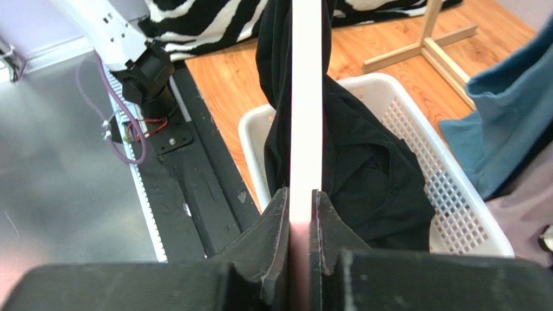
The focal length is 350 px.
Query: Pixel x=424, y=96 is how far from the camera (cm)? Leave out the unit.
Result: 65.4
Query: depth of pixel x=94, y=122
I need it in cm. Leave out the unit.
Result: 69.6
Query: Range to pixel x=428, y=107 (cm)? Leave out the unit.
Result: 63.9
Query: How much farther into the scene does pixel x=243, y=34 lie than pixel x=447, y=123 (cm)? Leave out the unit.
Result: 14.6
Query: Is pixel x=19, y=265 in excess of 130 cm from the lens?
Result: no
Query: Give the depth of pixel x=184, y=136 relative to the camera. I need it in cm. Leave out the unit.
Result: 65.0
Query: Measure pixel x=19, y=265 to pixel x=184, y=136, straight line. I need it in cm. Leave out the unit.
Result: 31.8
